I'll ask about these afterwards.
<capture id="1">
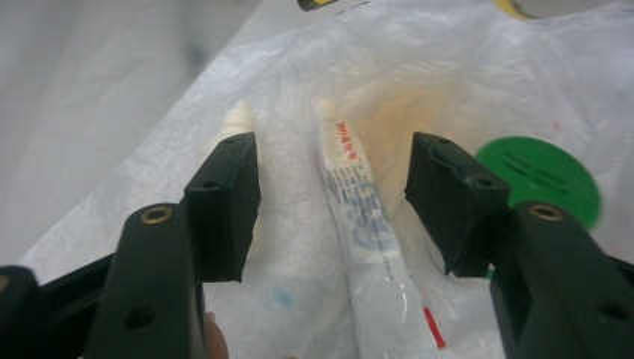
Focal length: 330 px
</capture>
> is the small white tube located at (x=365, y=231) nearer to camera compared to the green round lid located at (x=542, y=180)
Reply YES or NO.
NO
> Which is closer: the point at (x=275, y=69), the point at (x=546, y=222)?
point at (x=546, y=222)
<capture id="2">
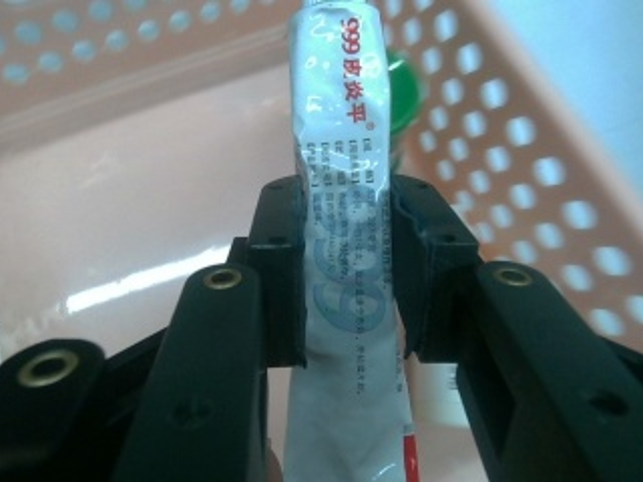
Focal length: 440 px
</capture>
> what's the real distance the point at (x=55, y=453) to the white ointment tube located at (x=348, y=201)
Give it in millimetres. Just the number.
63
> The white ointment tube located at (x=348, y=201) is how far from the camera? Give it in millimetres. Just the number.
90
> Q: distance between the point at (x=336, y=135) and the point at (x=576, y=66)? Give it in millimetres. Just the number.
203
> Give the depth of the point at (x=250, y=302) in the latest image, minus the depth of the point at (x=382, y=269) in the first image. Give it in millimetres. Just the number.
-60
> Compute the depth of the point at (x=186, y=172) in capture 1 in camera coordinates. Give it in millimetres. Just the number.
165
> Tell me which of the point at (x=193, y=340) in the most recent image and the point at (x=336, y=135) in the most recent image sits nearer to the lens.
point at (x=193, y=340) in the most recent image
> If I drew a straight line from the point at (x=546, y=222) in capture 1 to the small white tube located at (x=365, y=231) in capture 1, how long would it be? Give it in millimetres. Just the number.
73
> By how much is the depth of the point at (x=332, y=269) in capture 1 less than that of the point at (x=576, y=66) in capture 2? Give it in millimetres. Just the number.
85
